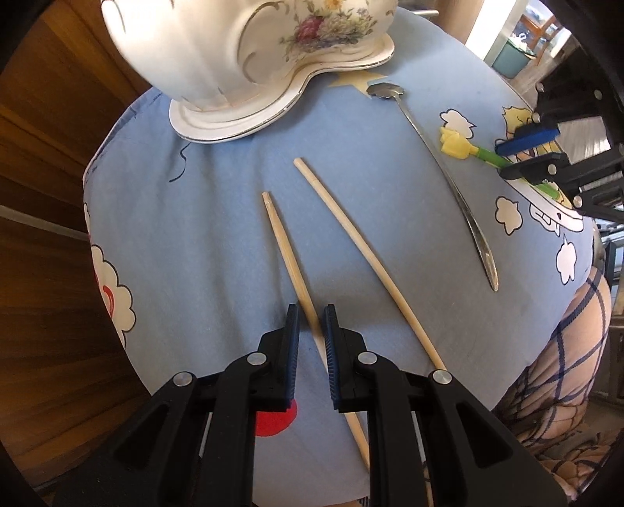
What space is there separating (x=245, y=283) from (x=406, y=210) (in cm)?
10.1

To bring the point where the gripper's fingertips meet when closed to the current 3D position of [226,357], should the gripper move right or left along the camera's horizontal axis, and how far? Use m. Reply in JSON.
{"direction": "left", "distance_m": 0.046}

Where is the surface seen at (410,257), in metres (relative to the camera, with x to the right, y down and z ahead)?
(0.057, 0.001, 0.127)

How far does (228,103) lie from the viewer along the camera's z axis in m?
0.109

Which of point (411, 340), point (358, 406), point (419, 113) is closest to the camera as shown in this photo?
point (358, 406)

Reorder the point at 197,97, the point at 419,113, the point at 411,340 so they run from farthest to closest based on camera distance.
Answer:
the point at 419,113, the point at 411,340, the point at 197,97

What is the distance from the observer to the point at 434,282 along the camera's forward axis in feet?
0.408

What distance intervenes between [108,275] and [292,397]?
0.520ft

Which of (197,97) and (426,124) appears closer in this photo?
(197,97)

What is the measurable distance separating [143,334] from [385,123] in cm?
21.7

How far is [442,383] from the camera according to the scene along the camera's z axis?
6.1cm

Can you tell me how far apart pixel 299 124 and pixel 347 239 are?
83 mm

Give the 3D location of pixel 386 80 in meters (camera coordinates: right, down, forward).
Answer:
(0.061, -0.140, 0.147)

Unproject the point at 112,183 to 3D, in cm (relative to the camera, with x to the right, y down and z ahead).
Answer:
(-15.6, -5.7, 13.6)

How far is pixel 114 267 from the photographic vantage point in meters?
0.131

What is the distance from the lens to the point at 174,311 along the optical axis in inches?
4.97

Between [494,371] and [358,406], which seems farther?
[494,371]

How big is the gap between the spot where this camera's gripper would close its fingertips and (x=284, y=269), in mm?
30

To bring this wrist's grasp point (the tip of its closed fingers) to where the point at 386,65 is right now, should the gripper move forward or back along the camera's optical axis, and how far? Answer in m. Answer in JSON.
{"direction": "forward", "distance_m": 0.019}

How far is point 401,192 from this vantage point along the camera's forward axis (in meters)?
0.133

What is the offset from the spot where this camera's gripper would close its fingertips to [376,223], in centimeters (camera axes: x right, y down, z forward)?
(3.8, -5.3, 0.0)

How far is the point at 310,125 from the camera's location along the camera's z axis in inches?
5.57

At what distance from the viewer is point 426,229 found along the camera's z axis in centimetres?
12.9

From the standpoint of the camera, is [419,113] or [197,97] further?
[419,113]

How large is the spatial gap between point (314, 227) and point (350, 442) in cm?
13.3

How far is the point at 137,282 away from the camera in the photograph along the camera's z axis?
0.427 feet

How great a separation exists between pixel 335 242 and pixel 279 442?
0.127 m
